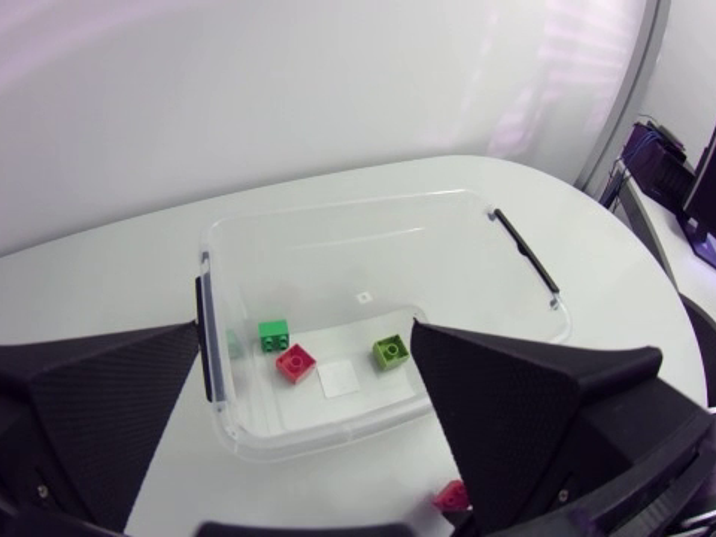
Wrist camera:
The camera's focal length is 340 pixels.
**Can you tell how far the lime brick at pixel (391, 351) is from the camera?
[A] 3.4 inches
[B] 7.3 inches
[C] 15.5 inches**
[C] 15.5 inches

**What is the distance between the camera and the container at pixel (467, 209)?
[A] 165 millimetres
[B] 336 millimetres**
[B] 336 millimetres

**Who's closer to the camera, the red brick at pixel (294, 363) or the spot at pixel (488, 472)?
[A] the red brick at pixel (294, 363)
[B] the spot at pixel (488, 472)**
[B] the spot at pixel (488, 472)

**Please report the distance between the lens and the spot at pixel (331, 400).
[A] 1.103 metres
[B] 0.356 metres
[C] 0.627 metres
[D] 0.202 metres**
[B] 0.356 metres

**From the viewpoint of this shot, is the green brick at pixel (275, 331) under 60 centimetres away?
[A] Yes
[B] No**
[A] Yes

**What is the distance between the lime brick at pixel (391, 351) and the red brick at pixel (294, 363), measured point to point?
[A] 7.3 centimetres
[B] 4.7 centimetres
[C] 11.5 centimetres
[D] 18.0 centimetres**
[C] 11.5 centimetres

